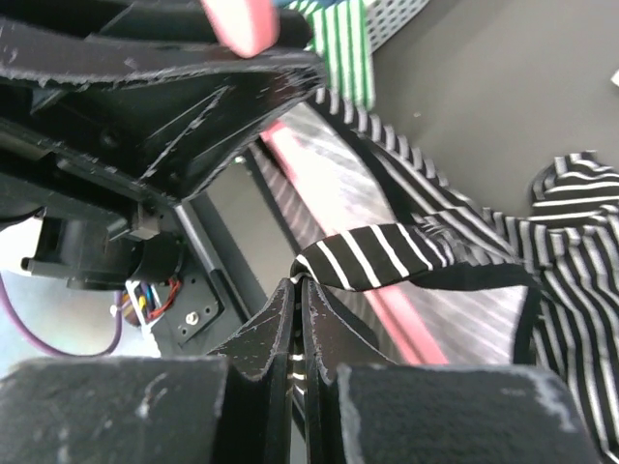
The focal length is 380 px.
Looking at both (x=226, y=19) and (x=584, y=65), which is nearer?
(x=226, y=19)

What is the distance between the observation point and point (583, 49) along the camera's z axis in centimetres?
29.6

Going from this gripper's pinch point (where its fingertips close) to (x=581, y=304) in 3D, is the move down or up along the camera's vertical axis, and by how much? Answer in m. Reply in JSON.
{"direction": "down", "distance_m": 0.028}

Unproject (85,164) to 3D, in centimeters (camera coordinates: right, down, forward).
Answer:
(-7.1, -2.2, 12.0)

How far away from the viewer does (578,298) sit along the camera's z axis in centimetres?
25.7

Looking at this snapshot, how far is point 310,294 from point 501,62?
0.31 meters

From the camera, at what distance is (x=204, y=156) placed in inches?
5.98

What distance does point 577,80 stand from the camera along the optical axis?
0.29 m

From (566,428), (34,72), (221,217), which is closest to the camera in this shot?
(566,428)

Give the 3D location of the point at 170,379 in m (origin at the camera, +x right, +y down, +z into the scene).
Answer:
(-0.012, 0.013, 0.033)

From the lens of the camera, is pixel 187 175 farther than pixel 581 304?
No

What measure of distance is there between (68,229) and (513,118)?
0.39 m

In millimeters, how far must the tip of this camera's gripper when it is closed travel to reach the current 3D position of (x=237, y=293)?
287

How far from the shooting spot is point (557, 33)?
0.31 m

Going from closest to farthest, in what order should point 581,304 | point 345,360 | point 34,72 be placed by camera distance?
point 345,360 < point 34,72 < point 581,304

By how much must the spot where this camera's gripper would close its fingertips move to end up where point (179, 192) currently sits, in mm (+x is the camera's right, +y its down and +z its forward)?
(-50, -38, 7)

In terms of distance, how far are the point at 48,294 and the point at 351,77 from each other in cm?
55.2

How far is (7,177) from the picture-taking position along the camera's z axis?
115 millimetres

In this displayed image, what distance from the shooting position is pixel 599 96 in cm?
28.6

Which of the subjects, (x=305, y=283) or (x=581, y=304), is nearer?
(x=305, y=283)

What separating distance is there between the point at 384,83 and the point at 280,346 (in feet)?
1.14

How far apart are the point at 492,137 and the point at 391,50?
0.14 metres

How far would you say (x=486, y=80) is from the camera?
12.88 inches

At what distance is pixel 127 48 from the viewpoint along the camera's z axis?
11.3 centimetres

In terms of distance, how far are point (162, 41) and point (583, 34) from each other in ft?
1.08

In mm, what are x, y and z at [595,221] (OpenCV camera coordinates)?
(184, -9, 241)

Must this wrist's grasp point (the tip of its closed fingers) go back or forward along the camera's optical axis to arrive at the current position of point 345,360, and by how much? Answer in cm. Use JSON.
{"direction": "back", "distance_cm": 7.4}
